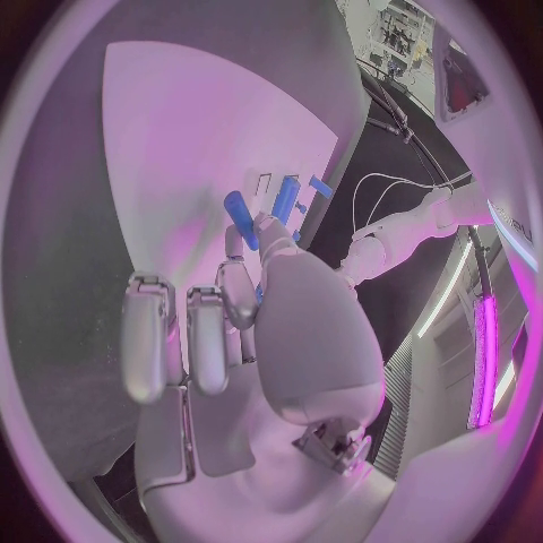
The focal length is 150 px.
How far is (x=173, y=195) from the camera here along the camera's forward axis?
8.4 cm

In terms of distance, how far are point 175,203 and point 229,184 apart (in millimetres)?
48

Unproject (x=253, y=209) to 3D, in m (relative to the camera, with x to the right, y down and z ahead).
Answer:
(-0.013, -0.053, 0.160)

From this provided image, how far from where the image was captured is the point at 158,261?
0.327 ft

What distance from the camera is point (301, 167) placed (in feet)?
0.691

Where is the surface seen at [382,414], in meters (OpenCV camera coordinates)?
(0.892, 0.880, 0.765)

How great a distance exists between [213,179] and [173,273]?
0.236 feet

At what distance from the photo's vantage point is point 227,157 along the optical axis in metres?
0.102

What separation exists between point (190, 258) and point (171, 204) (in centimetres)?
5.1

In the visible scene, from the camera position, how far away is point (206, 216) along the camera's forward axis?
118 mm

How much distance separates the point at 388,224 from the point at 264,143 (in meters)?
0.372

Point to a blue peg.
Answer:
[241, 214]

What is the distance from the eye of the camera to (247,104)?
8.6 cm

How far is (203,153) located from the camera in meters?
0.084

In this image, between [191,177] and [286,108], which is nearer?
[191,177]

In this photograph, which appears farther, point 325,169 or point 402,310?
point 402,310

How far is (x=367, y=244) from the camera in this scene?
316mm

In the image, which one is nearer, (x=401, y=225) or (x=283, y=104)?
(x=283, y=104)
